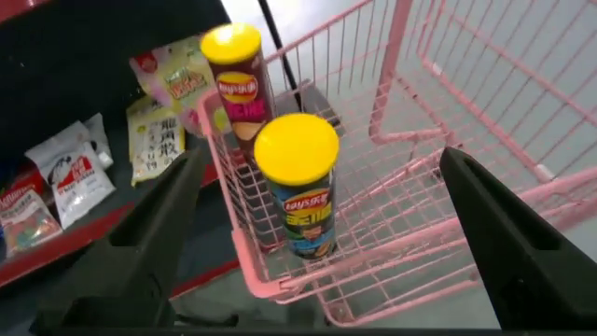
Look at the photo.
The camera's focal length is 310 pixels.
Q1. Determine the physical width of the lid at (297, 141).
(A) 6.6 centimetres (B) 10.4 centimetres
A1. A

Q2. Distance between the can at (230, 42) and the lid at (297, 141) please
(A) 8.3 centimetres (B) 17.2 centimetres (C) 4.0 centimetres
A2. B

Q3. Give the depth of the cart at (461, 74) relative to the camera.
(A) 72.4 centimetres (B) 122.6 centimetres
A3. B

